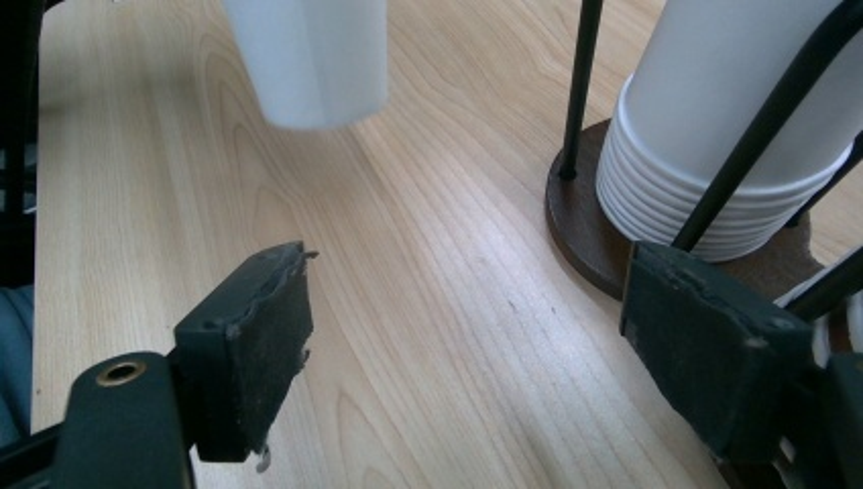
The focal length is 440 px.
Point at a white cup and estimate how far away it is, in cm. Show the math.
Location: (310, 41)
Opposite edges: (245, 64), (385, 64)
Span in pixels = 385 − 245 = 140 px
Real span ≈ 5.2 cm
Depth = focal length × real span ÷ span in pixels = 440 × 5.2 ÷ 140 = 16.3 cm
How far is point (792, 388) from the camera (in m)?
0.06
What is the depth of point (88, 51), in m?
0.34
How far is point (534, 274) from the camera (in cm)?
19.6
